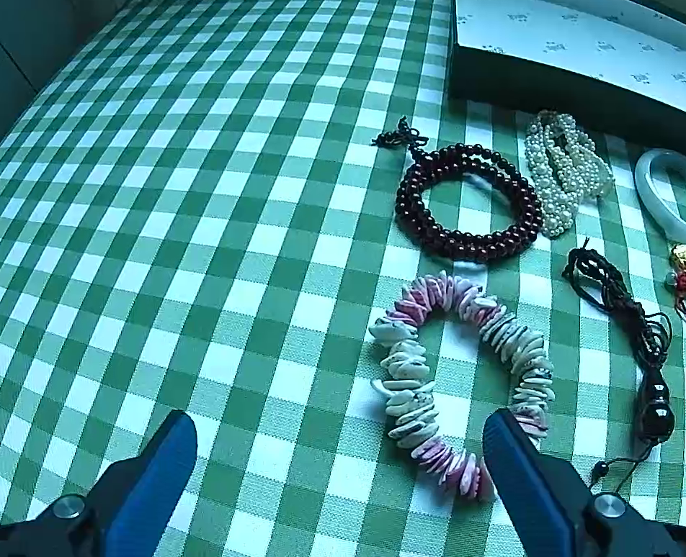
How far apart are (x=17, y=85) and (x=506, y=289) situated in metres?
0.64

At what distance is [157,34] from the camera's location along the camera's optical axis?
30.4 cm

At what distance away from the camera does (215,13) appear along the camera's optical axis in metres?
0.32

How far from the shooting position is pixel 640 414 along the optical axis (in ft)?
0.45

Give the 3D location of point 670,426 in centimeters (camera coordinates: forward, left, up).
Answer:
(12.8, -12.5, -5.4)

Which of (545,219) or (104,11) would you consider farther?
(104,11)

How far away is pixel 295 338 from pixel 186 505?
2.97 inches

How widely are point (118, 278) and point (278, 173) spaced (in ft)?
0.30

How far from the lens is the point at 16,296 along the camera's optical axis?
7.24 inches

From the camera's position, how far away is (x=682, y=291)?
6.66 inches

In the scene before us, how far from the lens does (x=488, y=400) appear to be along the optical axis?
15.3 centimetres

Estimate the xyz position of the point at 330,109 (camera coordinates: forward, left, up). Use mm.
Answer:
(234, 7, 94)

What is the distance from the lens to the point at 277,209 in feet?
0.66

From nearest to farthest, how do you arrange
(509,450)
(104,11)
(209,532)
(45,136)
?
(509,450)
(209,532)
(45,136)
(104,11)

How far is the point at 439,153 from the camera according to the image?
200 mm

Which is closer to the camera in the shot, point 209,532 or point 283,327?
point 209,532

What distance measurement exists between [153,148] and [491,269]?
0.622 feet

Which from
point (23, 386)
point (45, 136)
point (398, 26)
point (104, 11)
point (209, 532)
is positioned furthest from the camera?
point (104, 11)

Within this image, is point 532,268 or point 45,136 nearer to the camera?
point 532,268

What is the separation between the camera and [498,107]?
0.766ft

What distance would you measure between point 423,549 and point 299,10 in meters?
0.36

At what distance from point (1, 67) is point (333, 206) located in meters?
0.55

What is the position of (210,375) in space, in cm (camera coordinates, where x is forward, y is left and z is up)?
(16.1, 5.0, -3.6)
